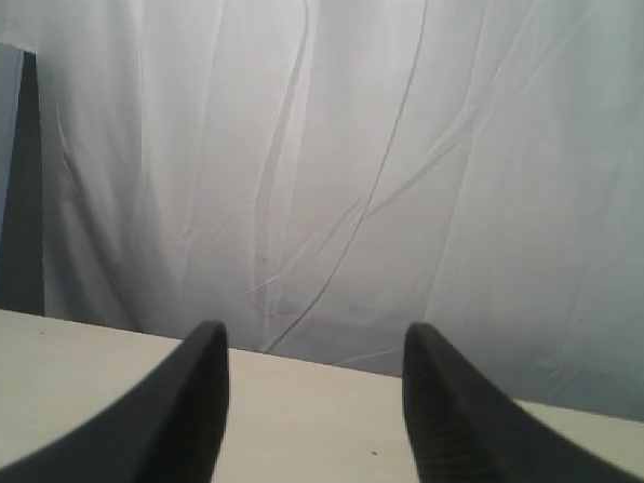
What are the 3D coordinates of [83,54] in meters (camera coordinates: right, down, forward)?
(-0.330, -0.259, 0.726)

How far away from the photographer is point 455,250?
2.782 feet

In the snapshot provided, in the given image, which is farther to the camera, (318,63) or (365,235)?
(365,235)

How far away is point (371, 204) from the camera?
2.667 feet

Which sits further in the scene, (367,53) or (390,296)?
(390,296)

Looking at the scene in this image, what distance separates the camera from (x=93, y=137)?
0.756 m

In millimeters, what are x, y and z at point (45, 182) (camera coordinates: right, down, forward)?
(-411, -89, 788)

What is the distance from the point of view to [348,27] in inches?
29.12

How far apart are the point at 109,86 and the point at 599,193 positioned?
2.467 ft

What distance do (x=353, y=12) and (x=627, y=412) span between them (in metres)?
0.804

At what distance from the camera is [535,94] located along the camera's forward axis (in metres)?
0.794

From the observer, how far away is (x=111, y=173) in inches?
30.26

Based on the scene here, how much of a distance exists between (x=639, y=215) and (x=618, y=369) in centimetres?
26.3

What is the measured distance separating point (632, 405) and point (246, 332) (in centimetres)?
66.9

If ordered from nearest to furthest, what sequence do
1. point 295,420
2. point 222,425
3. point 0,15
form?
1. point 222,425
2. point 295,420
3. point 0,15

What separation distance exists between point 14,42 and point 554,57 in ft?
2.526

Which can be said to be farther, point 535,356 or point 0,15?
point 535,356

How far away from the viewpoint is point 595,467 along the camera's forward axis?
0.227 ft

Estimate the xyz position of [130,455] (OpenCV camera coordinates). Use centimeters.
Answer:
(-2.4, 2.7, 6.9)

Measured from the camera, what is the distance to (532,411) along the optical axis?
759mm

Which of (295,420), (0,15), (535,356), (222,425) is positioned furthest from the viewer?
(535,356)

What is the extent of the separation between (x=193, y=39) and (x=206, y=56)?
1.11 inches

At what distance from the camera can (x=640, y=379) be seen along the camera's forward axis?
93.0cm
